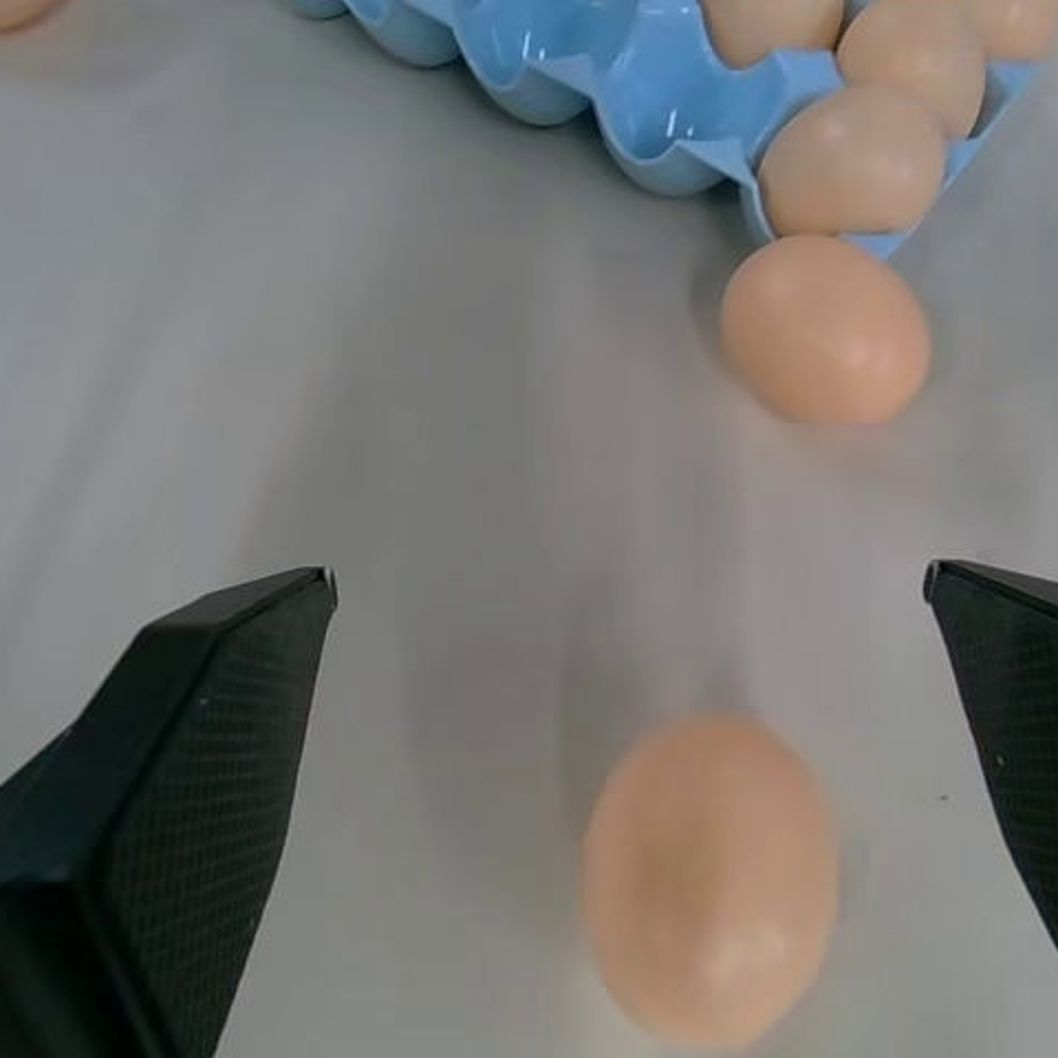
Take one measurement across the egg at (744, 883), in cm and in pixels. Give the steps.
Physical size ≈ 3.9 cm
Opposite edges: (583, 883), (836, 883)
Apparent size = 836 - 583 = 253 px
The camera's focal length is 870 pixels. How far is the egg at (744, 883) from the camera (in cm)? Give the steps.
Distance from the camera = focal length · physical size / apparent size = 870 · 3.9 / 253 = 13.4 cm
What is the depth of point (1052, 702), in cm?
7.7
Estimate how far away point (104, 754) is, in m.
0.061
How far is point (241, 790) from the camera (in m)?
0.074
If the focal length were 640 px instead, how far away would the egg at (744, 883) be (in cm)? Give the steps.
Distance from the camera = focal length · physical size / apparent size = 640 · 3.9 / 253 = 9.9 cm
